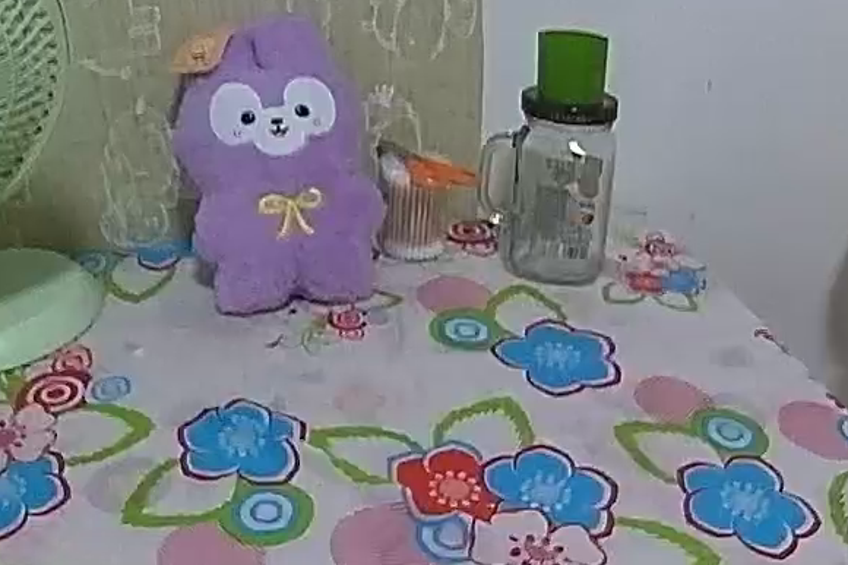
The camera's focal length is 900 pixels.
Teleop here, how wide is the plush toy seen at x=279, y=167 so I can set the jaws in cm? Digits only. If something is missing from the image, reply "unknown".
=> 13.9
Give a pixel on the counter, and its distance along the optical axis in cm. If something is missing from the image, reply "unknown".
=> x=434, y=524, 45.8 cm
